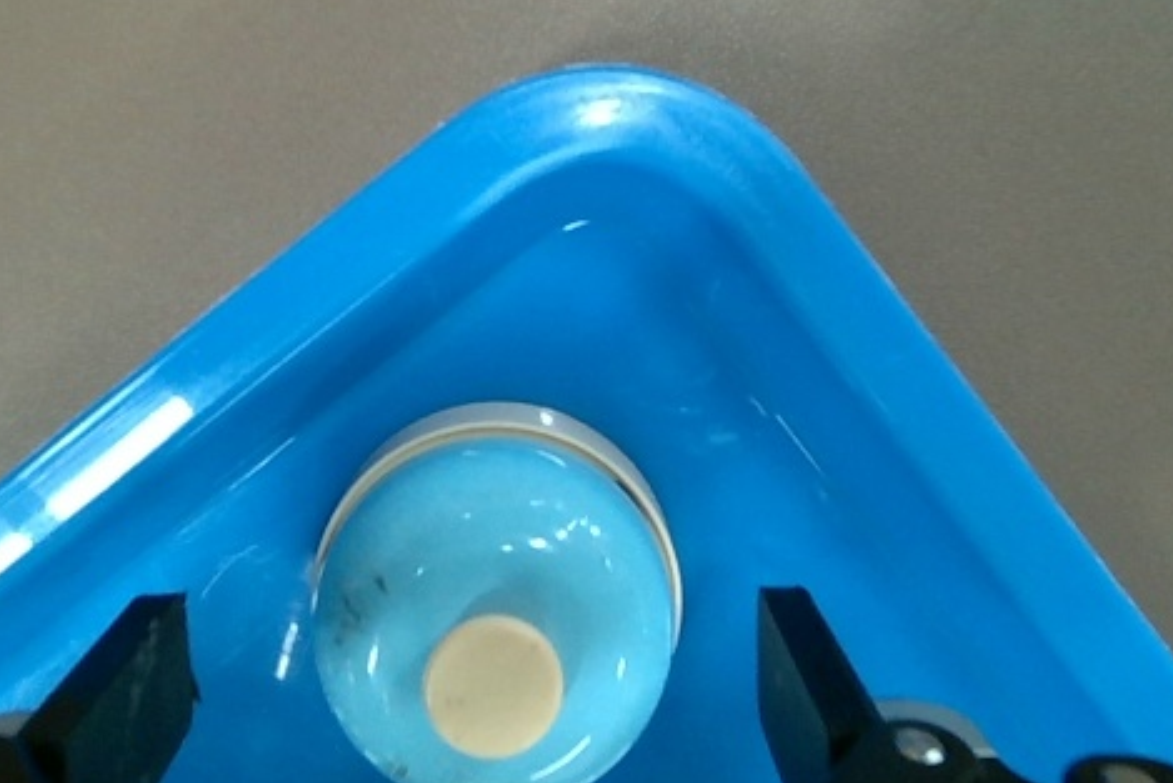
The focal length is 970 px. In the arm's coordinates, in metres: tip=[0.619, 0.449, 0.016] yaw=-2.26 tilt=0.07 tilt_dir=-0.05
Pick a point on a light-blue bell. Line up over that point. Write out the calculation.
Light-blue bell: pixel (493, 641)
Where the gripper would land: (472, 609)
Error right in the picture: about 0.006 m
Error up in the picture: about 0.007 m, ignoring height (the point only appears below the landing spot because of the viewpoint)
Picture right, in the arm's axes = (cos(yaw), sin(yaw)) = (cos(-2.26), sin(-2.26)) = (-0.636, -0.772)
Picture up, in the arm's axes = (-sin(yaw), cos(yaw)) = (0.772, -0.636)
Move = error right * picture right + error up * picture up = 0.006 * (-0.636, -0.772) + 0.007 * (0.772, -0.636) = (0.002, -0.009) m
Goal = tip + move = (0.619, 0.449) + (0.002, -0.009) = (0.621, 0.440) m
Length of the move = sqrt(0.002^2 + (-0.009)^2) = 0.009 m
Lined up before moving (within 0.02 m)? 0.009 < 0.02, so yes
